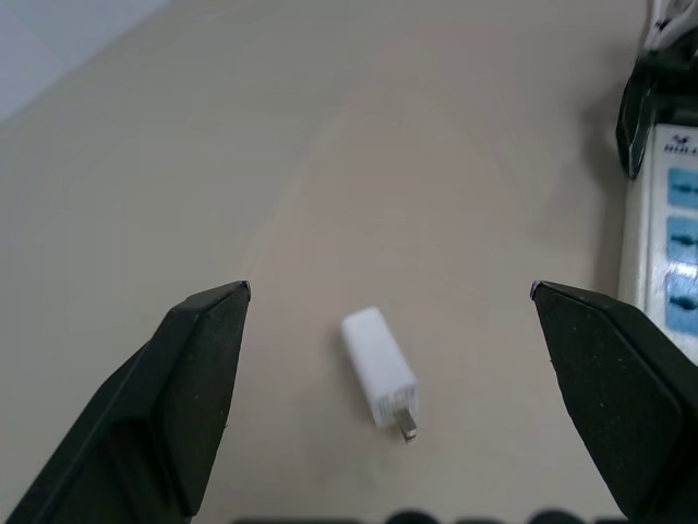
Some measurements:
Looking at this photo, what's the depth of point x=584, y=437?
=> The depth of point x=584, y=437 is 8.2 centimetres.
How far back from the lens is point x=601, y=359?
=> Point x=601, y=359 has a depth from the camera of 7.6 centimetres.
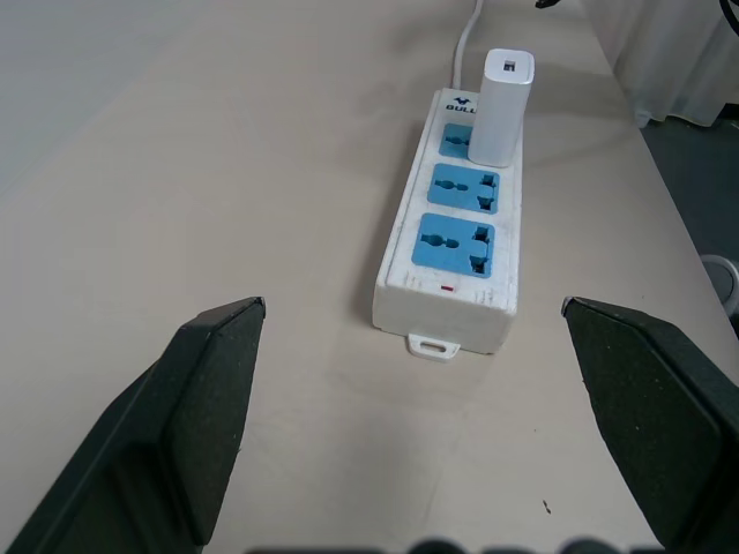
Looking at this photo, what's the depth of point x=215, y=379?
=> The depth of point x=215, y=379 is 7.2 centimetres.
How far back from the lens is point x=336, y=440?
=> Point x=336, y=440 has a depth from the camera of 18.4 centimetres.
